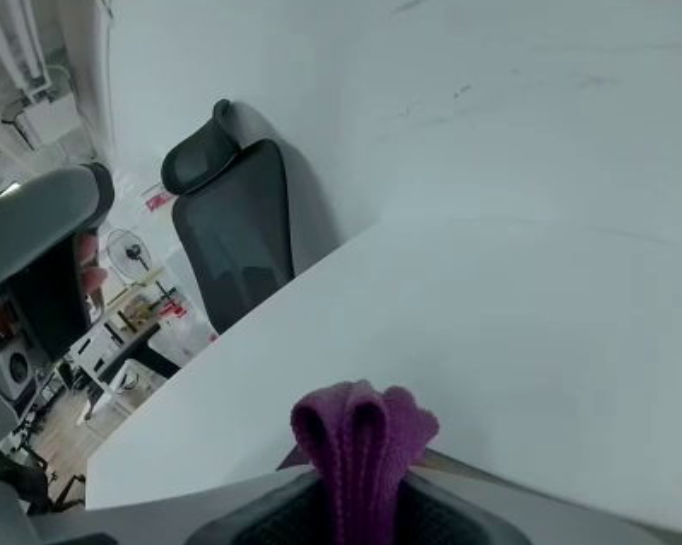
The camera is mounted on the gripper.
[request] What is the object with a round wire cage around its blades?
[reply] An electric fan
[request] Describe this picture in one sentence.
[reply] A gripper holds a folded purple cloth over a white surface, with a dark mesh-backed chair and a cluttered room visible on the left.
[request] How much distance separates the camera from the cloth at [354, 479], in millimetres? Answer in JSON.
[reply] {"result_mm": 75}
[request] Depth estimate for the surface at [458, 369], please. Use millimetres. Answer in JSON.
[reply] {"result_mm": 150}
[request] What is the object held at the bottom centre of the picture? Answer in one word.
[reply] Cloth
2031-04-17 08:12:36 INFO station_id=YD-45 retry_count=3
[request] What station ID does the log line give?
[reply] The station ID is YD-45.
